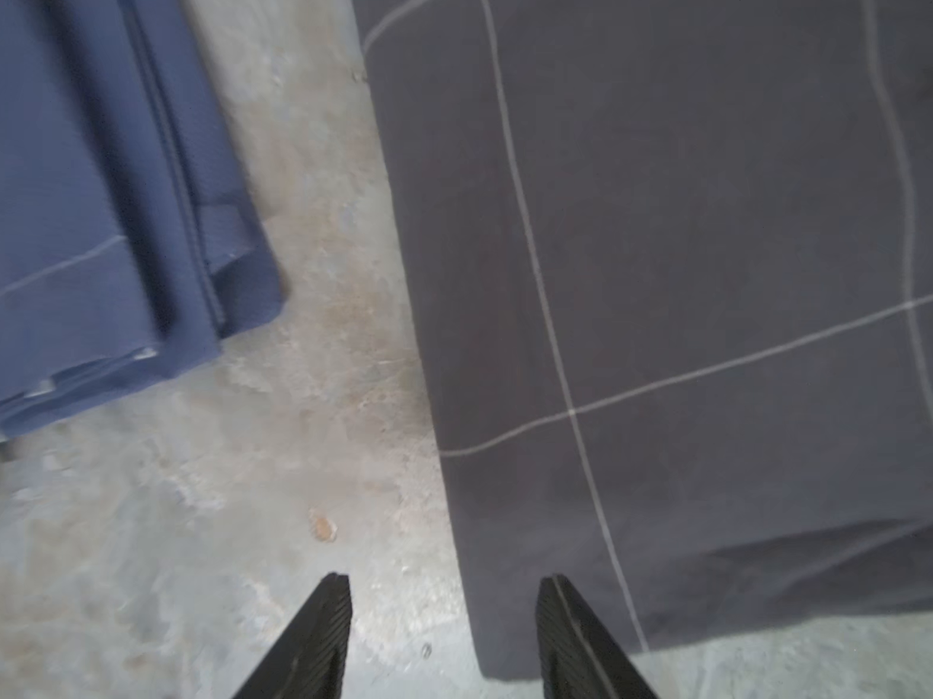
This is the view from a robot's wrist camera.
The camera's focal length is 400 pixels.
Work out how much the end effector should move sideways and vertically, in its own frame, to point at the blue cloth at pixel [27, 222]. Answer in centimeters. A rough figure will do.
13 left, then 7 up
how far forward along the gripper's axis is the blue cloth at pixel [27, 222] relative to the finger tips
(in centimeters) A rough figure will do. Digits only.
6
